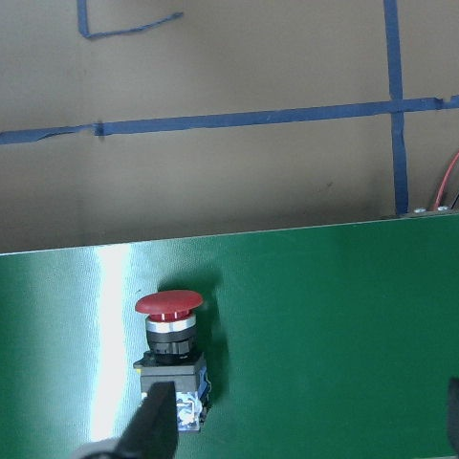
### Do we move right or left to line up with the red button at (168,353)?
left

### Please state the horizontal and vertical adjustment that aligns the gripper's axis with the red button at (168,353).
7.7 cm to the left / 2.8 cm down

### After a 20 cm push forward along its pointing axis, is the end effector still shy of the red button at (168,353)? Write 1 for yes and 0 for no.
0

